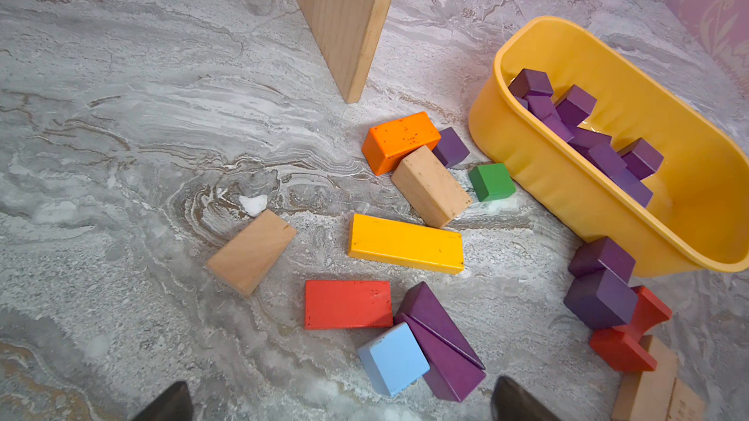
For the yellow-orange storage bin near column 572, row 187, what's the left/right correction for the gripper? Roughly is fine. -> Right: 19 cm
tcp to the yellow-orange storage bin near column 572, row 187 along the approach axis, how far
Roughly is fine. -> Approximately 18 cm
